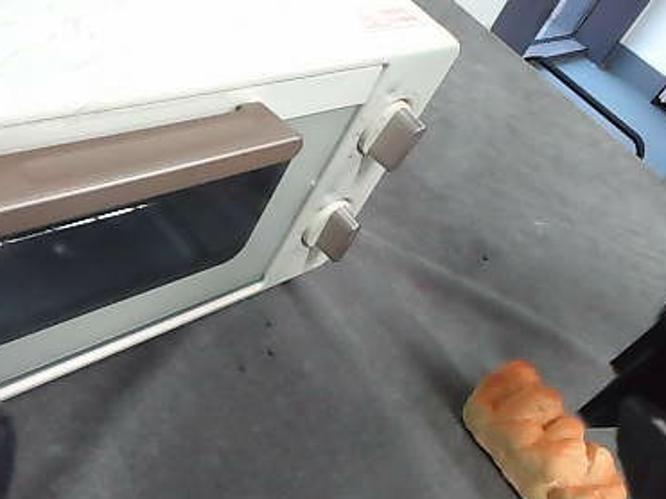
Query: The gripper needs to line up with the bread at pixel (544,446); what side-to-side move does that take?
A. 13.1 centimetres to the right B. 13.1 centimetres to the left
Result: A
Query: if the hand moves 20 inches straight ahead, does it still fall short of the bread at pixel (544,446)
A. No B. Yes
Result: A
